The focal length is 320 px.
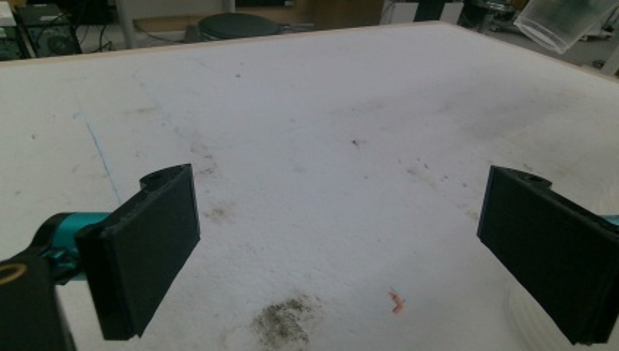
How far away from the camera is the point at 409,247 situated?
0.596 feet

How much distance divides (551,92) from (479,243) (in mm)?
343

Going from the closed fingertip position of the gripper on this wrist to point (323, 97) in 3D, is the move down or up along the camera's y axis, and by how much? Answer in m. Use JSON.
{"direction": "up", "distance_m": 0.086}

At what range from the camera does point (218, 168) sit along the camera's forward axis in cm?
21.5

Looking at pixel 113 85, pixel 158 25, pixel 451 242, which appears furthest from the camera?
pixel 158 25

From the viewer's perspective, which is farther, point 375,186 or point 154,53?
point 154,53

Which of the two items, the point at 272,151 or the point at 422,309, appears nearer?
the point at 422,309

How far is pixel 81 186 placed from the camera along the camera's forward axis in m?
0.19

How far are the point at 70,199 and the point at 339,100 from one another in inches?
9.21

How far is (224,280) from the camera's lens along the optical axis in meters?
0.15

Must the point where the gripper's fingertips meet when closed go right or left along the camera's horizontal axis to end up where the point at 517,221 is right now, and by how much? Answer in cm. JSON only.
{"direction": "right", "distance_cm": 4.7}

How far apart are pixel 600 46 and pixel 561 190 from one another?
14.832ft

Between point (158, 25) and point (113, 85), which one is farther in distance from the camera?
point (158, 25)

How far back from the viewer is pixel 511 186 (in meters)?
0.09

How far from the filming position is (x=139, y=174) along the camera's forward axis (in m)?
0.20

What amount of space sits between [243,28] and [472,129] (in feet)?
3.39

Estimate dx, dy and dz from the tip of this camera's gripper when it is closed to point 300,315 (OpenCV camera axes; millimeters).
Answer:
(-14, 56, 30)

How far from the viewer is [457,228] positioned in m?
0.20

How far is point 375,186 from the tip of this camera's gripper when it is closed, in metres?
0.11

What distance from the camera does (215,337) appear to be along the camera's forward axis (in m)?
0.13

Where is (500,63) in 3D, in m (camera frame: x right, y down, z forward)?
(0.296, -0.173, 0.489)

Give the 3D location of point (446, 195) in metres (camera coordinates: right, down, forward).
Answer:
(0.096, 0.014, 0.223)

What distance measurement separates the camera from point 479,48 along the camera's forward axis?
541mm

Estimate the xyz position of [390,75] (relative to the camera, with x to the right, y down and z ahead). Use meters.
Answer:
(0.099, -0.123, 0.390)

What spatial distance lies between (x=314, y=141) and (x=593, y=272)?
204 millimetres

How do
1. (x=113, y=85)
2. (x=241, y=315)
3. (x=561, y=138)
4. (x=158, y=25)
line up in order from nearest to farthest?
1. (x=241, y=315)
2. (x=113, y=85)
3. (x=561, y=138)
4. (x=158, y=25)

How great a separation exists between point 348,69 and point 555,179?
0.24 m
